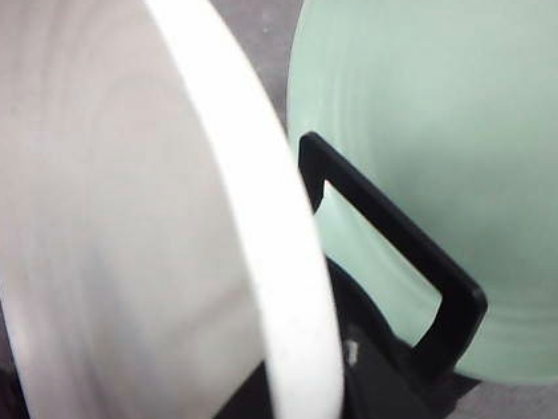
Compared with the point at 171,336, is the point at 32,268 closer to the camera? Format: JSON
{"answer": false}

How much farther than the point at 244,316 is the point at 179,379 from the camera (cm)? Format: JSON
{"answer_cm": 2.6}

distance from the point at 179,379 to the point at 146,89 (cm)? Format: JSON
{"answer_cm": 7.7}

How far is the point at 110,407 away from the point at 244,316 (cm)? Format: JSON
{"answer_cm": 9.3}

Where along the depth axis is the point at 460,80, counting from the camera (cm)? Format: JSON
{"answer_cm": 25.0}

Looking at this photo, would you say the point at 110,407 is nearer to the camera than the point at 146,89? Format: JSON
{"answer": false}

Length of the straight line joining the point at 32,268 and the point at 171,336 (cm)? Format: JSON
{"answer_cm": 9.4}

